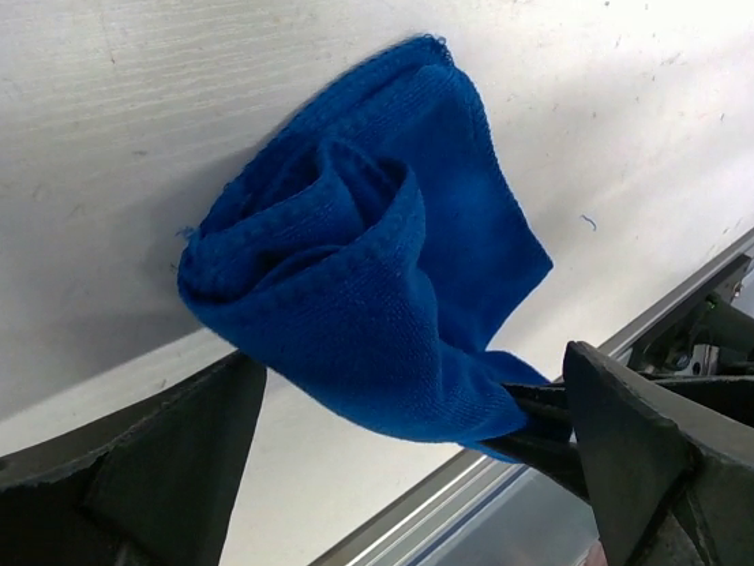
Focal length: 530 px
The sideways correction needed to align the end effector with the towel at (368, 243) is 1 centimeter left.
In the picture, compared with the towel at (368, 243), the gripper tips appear lower.
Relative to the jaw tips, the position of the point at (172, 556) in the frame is lower.
